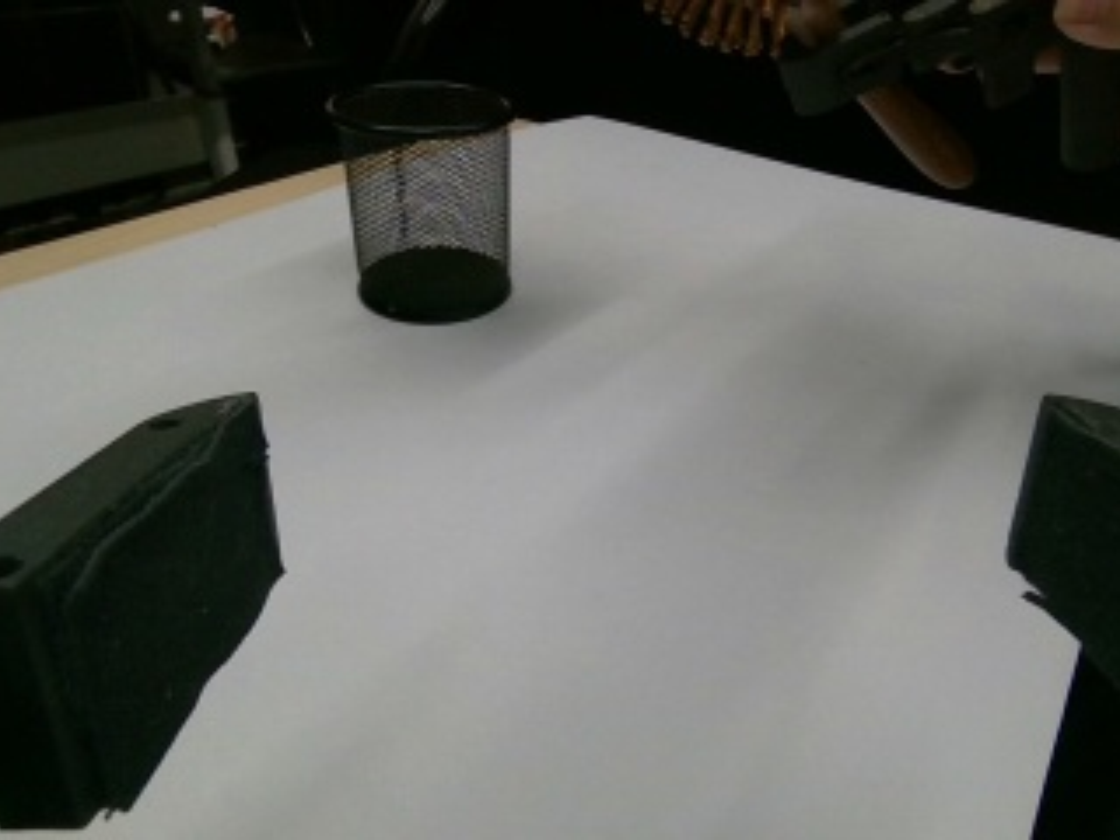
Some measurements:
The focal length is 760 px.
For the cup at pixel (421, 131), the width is 3 inches.
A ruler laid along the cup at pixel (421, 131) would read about 5 inches.
